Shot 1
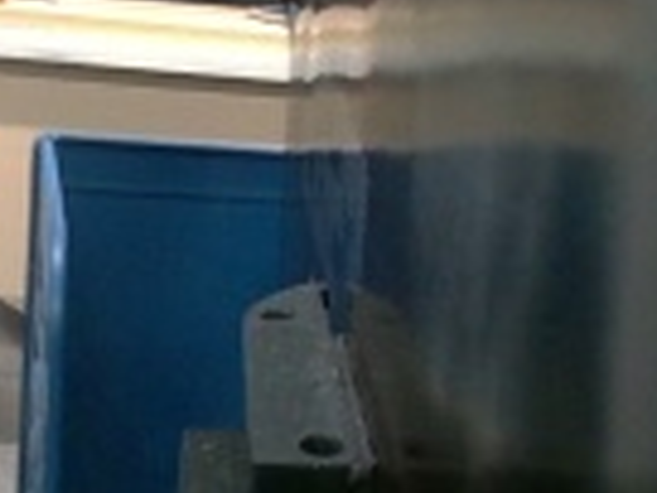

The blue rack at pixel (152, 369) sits 268 millimeters from the camera.
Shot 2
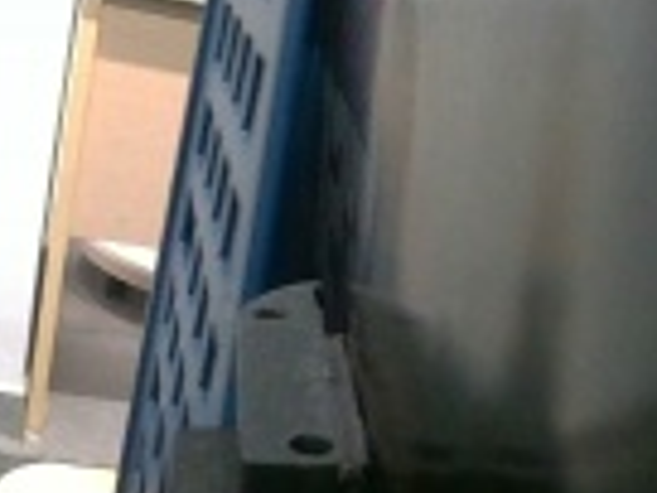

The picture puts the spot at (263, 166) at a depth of 135 millimeters.
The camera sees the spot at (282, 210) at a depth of 136 millimeters.
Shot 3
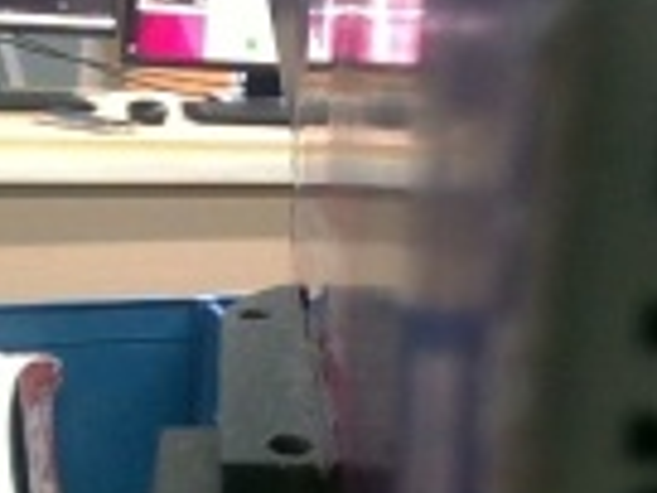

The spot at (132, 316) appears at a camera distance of 321 millimeters.
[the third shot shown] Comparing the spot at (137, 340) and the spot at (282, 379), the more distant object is the spot at (137, 340).
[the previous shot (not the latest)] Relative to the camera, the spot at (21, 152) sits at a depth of 1393 millimeters.
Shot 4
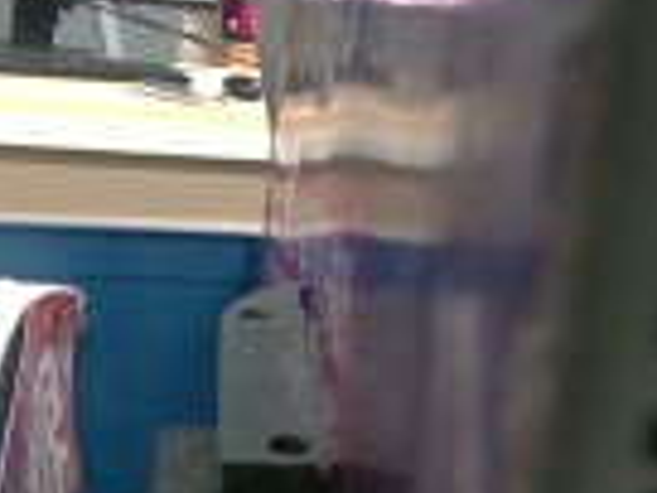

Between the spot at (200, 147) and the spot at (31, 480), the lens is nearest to the spot at (31, 480).
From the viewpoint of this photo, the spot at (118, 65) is 1738 millimeters away.
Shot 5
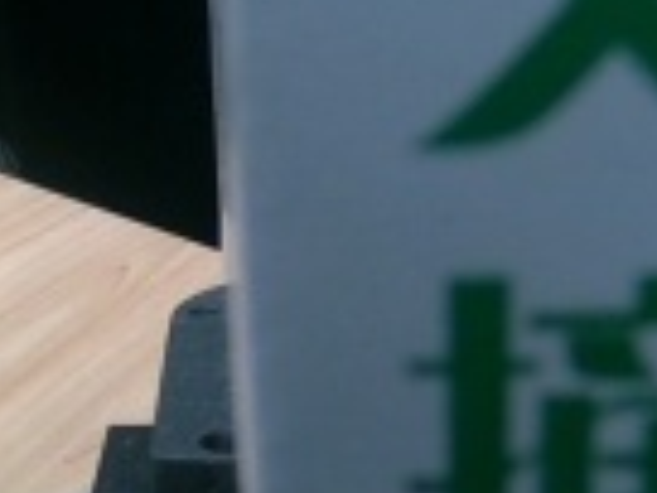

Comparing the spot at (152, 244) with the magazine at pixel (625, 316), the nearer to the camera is the magazine at pixel (625, 316).
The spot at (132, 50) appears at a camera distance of 1452 millimeters.
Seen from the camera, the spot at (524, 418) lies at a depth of 46 millimeters.
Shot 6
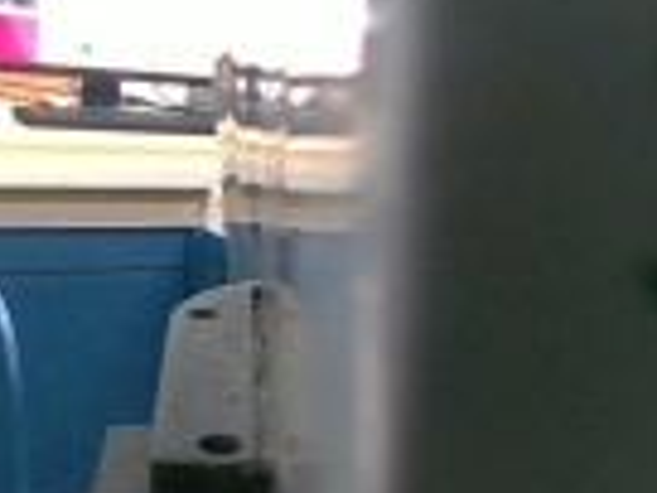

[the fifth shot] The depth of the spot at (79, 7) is 1473 millimeters.
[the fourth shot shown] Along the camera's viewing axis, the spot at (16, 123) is 1358 millimeters out.
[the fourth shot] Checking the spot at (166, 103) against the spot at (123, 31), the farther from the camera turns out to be the spot at (123, 31).
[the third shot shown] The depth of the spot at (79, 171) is 1473 millimeters.
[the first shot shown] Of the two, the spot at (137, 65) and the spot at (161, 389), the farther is the spot at (137, 65).
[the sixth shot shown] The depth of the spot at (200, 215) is 1664 millimeters.
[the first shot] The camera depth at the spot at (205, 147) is 258 millimeters.
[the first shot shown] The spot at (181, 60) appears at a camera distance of 1431 millimeters.
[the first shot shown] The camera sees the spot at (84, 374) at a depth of 260 millimeters.
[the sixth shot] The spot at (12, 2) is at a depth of 1795 millimeters.
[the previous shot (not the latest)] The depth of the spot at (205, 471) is 93 millimeters.
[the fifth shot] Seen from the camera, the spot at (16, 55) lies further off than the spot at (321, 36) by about 1510 millimeters.
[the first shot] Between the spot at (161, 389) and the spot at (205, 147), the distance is 64 millimeters.
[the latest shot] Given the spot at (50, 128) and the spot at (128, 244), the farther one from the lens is the spot at (50, 128).
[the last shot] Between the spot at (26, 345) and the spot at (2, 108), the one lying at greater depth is the spot at (2, 108).
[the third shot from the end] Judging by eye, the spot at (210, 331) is 274 millimeters from the camera.
